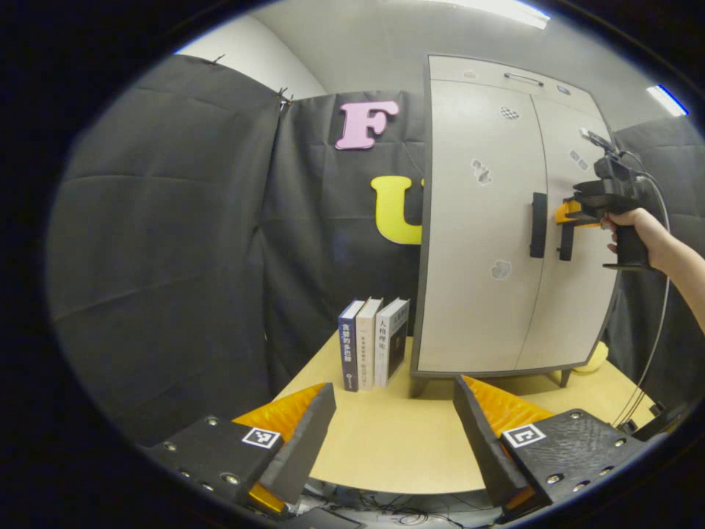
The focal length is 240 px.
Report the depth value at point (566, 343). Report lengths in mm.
303
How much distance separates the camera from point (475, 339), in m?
0.375
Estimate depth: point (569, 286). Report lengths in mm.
288
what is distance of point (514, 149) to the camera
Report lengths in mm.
295
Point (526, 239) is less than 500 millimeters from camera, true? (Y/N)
Y.
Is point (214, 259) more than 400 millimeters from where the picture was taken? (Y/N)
Y.
